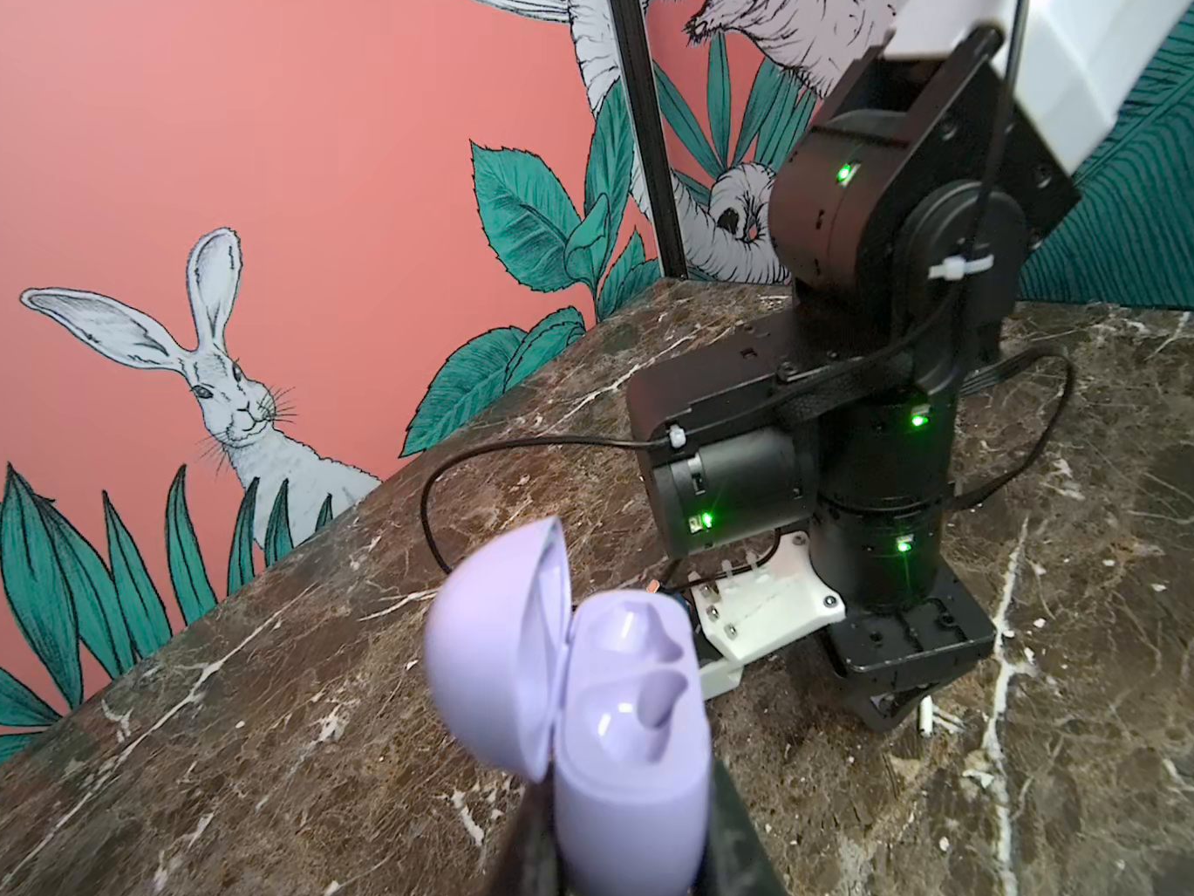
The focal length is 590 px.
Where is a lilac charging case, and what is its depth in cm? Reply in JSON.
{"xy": [537, 701], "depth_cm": 7.4}
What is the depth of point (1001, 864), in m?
0.272
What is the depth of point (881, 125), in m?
0.182
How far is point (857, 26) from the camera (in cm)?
67.8
